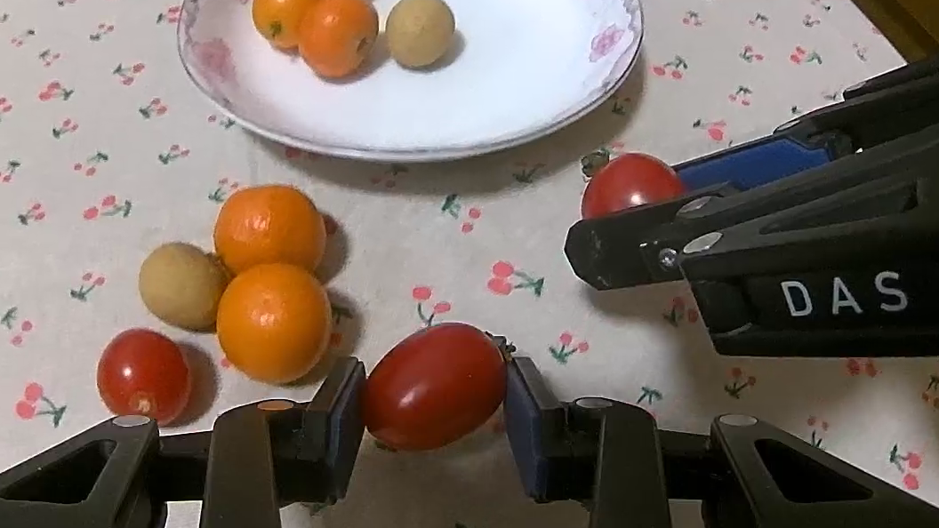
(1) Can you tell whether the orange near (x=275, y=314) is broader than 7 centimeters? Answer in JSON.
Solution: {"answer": false}
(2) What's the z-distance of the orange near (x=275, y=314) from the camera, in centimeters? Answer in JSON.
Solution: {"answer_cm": 17.3}
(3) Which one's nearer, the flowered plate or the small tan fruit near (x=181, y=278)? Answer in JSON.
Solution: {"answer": "small tan fruit"}
